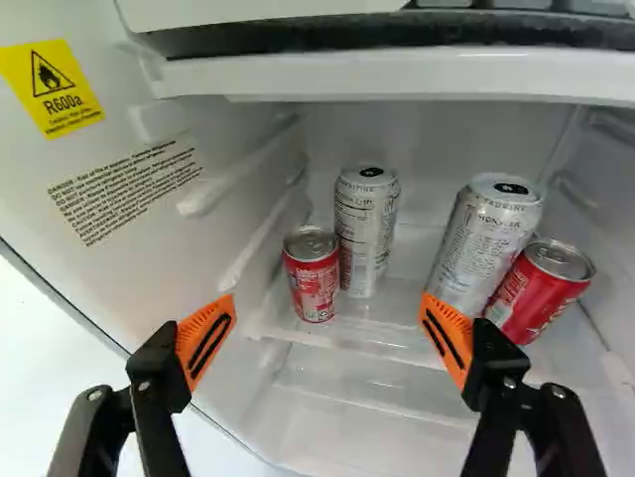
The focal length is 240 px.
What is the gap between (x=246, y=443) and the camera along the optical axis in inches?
13.56

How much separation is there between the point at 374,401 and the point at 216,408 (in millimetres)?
240

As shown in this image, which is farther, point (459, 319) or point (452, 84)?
point (459, 319)

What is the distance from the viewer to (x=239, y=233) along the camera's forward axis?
0.24 meters

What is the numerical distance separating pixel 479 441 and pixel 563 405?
4.3cm

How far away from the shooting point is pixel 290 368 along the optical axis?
41.7cm

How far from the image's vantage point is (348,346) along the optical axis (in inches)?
10.25

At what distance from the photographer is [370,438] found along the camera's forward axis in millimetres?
492

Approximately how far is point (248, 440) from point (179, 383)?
1.015 ft

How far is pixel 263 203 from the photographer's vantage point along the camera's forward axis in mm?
285

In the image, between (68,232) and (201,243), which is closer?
(68,232)

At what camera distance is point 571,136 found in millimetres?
310

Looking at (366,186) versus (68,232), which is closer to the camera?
(68,232)

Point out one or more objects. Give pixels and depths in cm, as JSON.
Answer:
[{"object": "tall silver can", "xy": [366, 234], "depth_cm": 23.6}, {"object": "short red can", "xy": [313, 281], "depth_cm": 23.3}]

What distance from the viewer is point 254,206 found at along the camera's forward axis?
0.27 m

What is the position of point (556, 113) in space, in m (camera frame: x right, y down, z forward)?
(0.303, -0.178, 0.303)

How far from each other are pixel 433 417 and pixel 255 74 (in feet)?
1.49

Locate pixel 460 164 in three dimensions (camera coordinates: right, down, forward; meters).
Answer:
(0.209, -0.132, 0.369)
